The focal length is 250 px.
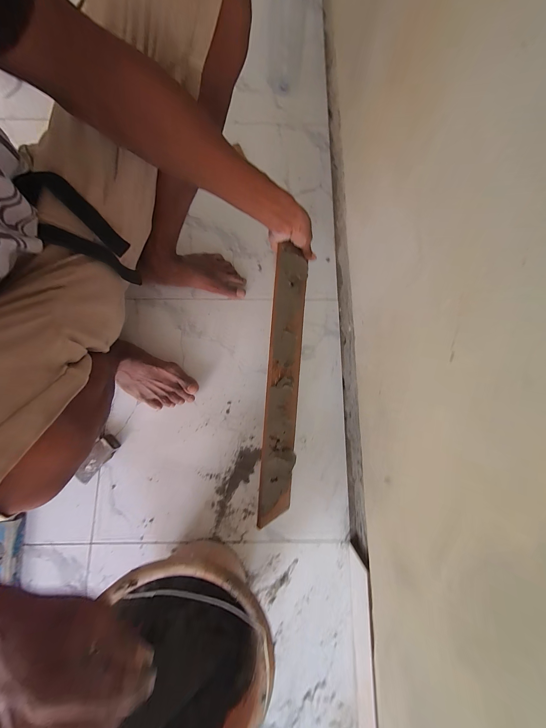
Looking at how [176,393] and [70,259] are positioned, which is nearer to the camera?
[70,259]

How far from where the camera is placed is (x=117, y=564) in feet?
1.511

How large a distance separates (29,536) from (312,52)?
1329mm

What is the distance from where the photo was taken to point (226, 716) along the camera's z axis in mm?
317

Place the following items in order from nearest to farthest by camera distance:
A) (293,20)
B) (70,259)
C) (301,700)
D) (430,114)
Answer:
(70,259)
(430,114)
(301,700)
(293,20)

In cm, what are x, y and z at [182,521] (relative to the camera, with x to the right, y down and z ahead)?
(-17.8, 30.8, 49.1)

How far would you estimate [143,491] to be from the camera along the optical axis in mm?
502

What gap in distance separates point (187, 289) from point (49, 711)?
580mm

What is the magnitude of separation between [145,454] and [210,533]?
0.203 m

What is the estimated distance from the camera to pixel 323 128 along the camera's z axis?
0.674 m

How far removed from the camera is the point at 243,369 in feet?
1.802

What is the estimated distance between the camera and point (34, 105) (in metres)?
0.585

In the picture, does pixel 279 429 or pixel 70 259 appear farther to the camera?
pixel 279 429

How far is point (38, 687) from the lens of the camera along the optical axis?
19.5cm

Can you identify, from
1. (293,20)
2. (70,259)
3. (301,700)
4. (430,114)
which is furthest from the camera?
(293,20)

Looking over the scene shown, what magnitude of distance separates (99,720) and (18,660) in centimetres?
8.1

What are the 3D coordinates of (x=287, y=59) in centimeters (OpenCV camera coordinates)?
(3.8, -81.5, 67.0)

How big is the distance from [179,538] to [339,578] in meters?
0.315

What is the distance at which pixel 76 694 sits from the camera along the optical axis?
0.645 feet

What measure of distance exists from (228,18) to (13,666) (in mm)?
667

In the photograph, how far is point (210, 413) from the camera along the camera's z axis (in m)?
0.525

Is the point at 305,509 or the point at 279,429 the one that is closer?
the point at 279,429

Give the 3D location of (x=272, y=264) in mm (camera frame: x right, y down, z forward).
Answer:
(-2, -234, 593)
